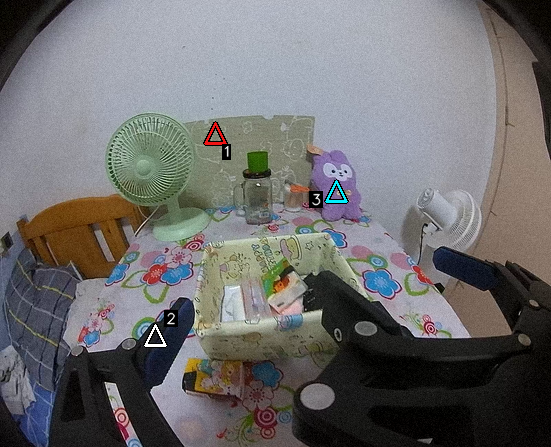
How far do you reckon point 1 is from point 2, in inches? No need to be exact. Around 24 inches
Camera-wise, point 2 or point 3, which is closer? Point 2
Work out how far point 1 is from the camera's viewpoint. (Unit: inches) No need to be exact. Around 22 inches
